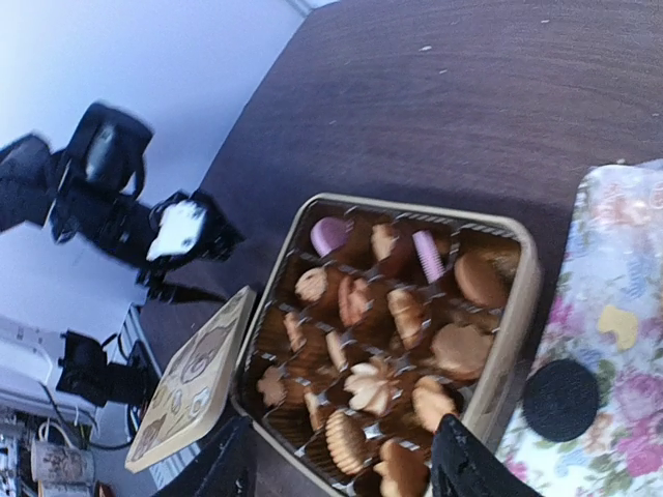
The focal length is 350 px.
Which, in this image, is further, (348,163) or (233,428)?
(348,163)

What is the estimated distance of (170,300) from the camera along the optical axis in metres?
0.32

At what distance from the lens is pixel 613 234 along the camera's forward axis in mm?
166

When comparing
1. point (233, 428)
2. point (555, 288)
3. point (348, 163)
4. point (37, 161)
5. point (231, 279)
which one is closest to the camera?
point (233, 428)

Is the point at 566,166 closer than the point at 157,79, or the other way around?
the point at 566,166

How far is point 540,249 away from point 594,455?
0.13m

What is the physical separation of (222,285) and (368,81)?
1.008 ft

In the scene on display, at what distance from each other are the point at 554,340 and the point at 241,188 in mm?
424

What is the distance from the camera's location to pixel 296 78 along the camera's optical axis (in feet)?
1.68

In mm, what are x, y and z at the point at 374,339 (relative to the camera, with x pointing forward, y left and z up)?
(221, -24, -60)

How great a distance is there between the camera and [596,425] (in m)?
0.14

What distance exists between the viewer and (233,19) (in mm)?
568

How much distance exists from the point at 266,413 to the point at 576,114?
33.1 centimetres

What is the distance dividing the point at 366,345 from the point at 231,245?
5.70 inches

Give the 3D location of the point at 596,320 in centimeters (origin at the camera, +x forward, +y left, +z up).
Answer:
(16.2, -15.0, -4.3)

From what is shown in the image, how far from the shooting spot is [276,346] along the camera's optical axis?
27.2 centimetres

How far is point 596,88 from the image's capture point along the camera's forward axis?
0.21 meters

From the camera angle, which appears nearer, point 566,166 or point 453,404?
point 453,404

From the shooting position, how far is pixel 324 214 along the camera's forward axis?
0.28 metres

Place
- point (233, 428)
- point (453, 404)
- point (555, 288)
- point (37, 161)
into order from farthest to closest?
1. point (37, 161)
2. point (555, 288)
3. point (453, 404)
4. point (233, 428)

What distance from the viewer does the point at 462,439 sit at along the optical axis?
7.6 centimetres

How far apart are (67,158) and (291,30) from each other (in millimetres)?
582

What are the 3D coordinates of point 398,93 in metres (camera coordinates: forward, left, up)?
(0.347, -0.065, 0.162)
